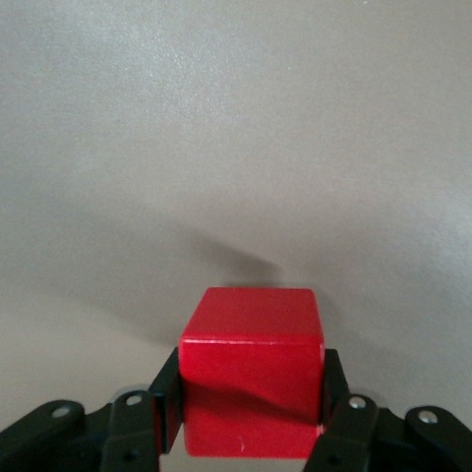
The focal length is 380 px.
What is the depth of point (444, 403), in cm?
21.2
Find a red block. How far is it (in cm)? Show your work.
Location: (249, 368)
Edges: (178, 371), (322, 374)
Size in pixels = sqrt((322 - 178)^2 + (374 - 371)^2) = 144 px
True size: about 5.0 cm
Depth = focal length * true size / size in pixels = 380 * 5.0 / 144 = 13.2 cm
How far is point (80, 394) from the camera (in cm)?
21.0
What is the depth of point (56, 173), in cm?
18.7
